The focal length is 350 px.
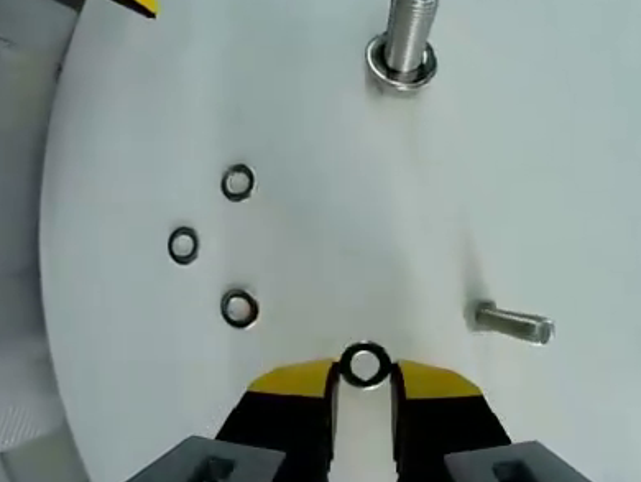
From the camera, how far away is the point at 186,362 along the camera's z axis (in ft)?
0.523

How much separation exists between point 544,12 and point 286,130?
196 mm

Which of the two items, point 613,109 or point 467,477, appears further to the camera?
point 613,109

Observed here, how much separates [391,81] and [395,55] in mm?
15

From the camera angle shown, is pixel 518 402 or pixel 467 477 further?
pixel 518 402

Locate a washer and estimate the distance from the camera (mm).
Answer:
[365, 366], 120 mm

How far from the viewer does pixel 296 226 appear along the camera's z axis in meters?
0.162

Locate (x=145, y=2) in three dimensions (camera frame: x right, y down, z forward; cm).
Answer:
(-8.7, -10.9, 12.1)

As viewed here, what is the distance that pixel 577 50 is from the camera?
0.158m

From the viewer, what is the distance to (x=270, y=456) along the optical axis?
60 millimetres

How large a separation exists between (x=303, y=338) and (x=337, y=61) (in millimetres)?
142

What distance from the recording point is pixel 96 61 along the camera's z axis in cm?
18.9

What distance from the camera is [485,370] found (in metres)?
0.145

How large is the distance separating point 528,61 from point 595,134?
0.060 m

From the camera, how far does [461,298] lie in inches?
5.92

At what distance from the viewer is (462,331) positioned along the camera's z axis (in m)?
0.149

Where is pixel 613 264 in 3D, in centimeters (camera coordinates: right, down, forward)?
(16.1, 1.7, 14.3)
